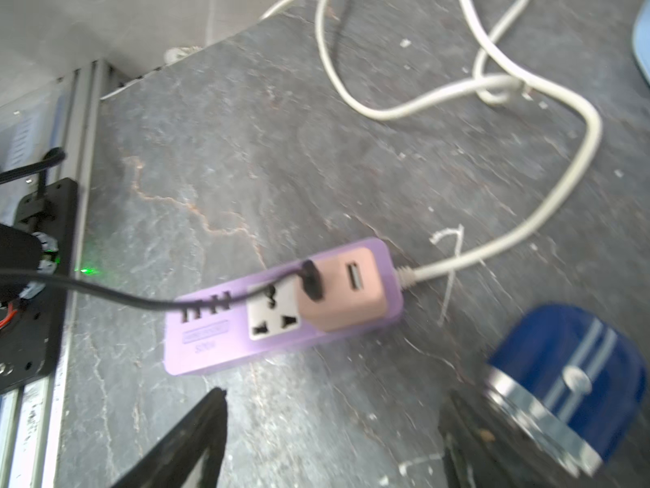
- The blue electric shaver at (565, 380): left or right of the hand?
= right
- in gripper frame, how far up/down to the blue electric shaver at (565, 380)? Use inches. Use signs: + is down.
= 0.9
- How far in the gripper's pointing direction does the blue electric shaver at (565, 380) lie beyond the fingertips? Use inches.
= 1.1
